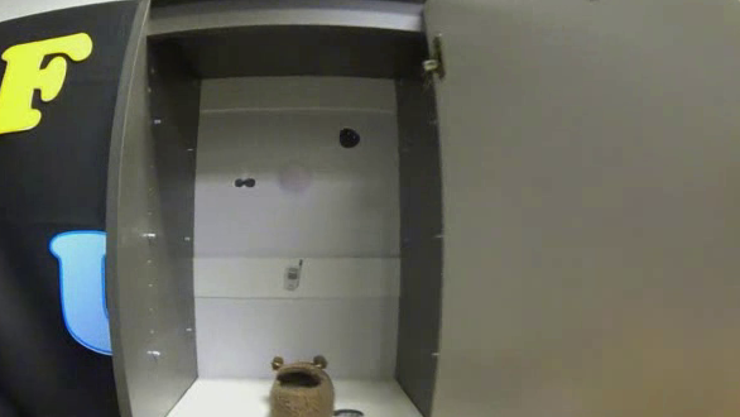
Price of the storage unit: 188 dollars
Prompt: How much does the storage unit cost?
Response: 188 dollars

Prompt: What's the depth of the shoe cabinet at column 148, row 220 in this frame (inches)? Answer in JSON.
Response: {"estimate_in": 17.8}

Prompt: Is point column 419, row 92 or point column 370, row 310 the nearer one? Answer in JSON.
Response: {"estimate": "point column 419, row 92"}

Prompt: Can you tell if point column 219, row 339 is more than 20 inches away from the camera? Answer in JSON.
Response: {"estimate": true}

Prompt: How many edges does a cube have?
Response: A cube has 12 edges.

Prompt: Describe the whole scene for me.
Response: A tall grey cabinet stands open, with its door filling the right side of the view and a brown, open-topped object sitting at the bottom. Some small dark shapes and a small grey item show against the pale back. To the left, a yellow letter F and a blue shape like a letter U are on a black surface.

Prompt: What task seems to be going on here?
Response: Possibly reaching into an open cabinet

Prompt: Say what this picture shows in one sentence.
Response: An open grey cabinet with a pale back panel has a brown, rounded container with two small knobs on top at the bottom.

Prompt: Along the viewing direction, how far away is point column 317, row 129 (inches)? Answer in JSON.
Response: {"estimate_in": 28.0}

